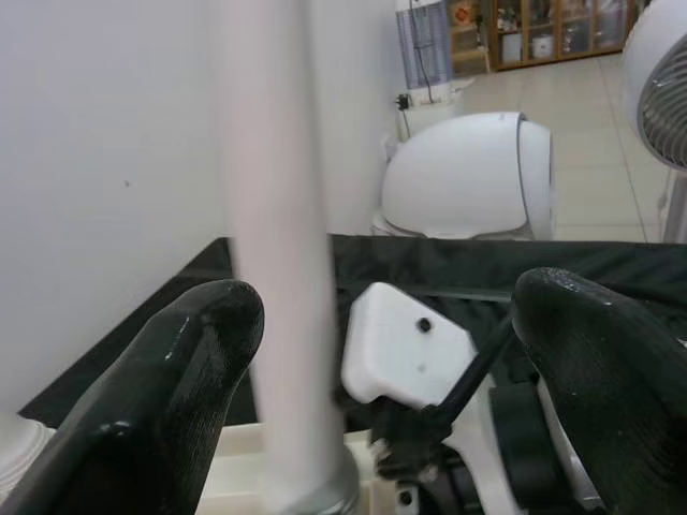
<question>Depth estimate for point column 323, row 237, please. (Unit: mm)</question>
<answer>Roughly 224 millimeters.</answer>
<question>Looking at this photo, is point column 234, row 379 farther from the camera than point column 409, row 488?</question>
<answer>No.</answer>
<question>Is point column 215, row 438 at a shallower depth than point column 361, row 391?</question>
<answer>Yes.</answer>
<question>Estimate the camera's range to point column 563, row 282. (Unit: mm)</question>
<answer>Roughly 86 millimeters.</answer>
